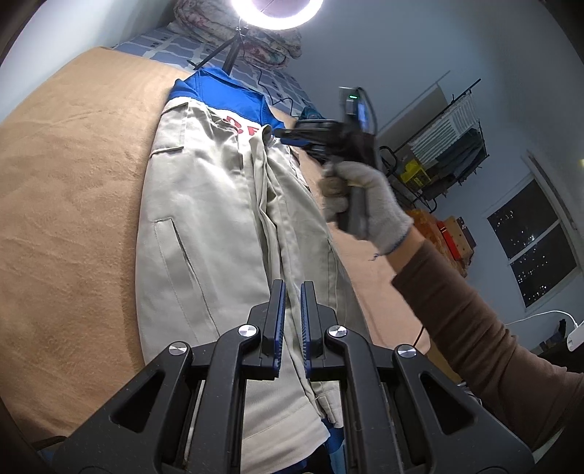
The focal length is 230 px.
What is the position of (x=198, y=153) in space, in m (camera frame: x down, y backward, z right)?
(-0.103, -0.269, -0.126)

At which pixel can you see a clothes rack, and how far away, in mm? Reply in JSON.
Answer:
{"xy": [449, 146], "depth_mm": 1884}

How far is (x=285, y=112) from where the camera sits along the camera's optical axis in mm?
729

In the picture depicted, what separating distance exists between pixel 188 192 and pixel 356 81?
191.3 cm

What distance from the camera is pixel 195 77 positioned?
0.406m

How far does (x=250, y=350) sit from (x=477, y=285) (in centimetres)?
351.4

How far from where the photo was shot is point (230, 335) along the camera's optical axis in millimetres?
75

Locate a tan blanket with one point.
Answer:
(66,182)

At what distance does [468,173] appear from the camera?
2003mm

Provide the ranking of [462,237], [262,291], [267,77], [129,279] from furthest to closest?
[462,237] > [267,77] > [262,291] > [129,279]

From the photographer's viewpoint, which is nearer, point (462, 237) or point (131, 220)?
point (131, 220)

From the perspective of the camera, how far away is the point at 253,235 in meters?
0.271

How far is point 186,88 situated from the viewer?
33.2 centimetres

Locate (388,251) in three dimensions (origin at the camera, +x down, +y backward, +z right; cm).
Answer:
(2.9, -28.8, 12.9)

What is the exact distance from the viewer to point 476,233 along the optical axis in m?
2.415

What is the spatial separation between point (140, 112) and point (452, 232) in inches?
89.90

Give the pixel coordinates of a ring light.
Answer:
(277, 10)

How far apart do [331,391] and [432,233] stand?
1.791 m

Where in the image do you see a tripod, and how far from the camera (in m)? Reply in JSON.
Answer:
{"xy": [229, 54], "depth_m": 0.457}

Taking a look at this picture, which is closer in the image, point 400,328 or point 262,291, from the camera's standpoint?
point 262,291

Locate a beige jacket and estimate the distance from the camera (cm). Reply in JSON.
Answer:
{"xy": [205, 205], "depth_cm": 24.3}

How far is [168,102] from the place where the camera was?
0.969 feet
